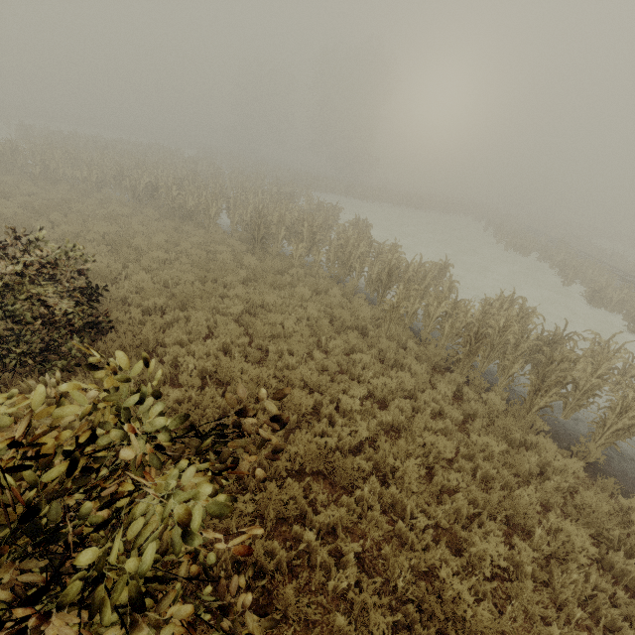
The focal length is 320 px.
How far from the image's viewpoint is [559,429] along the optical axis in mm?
7785

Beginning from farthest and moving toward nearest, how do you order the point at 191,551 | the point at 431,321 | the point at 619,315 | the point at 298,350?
the point at 619,315
the point at 431,321
the point at 298,350
the point at 191,551

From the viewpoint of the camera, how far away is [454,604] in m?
3.91

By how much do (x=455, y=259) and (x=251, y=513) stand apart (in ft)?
72.7

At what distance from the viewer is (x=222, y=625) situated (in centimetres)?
226

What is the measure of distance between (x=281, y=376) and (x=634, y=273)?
107ft

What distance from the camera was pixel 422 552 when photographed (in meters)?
4.22

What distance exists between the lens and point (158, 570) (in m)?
2.06

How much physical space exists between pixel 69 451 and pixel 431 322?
9.81 meters

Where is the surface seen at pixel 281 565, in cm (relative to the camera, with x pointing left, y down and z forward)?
(47, 321, 411)

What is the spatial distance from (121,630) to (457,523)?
16.6 feet

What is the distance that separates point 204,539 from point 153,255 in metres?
10.7

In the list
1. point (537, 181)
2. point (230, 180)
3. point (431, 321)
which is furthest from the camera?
point (537, 181)

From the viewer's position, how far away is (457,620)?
3758 mm

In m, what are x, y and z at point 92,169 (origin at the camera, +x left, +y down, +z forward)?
(12.51, -8.26, 17.67)

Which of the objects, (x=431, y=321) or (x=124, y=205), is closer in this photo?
(x=431, y=321)

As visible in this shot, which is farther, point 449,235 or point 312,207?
point 449,235

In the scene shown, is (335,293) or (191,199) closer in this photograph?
(335,293)

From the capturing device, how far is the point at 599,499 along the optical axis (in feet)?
19.0

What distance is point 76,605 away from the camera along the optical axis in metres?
2.21

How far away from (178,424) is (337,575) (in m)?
3.29

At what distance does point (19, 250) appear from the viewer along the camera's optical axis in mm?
5797
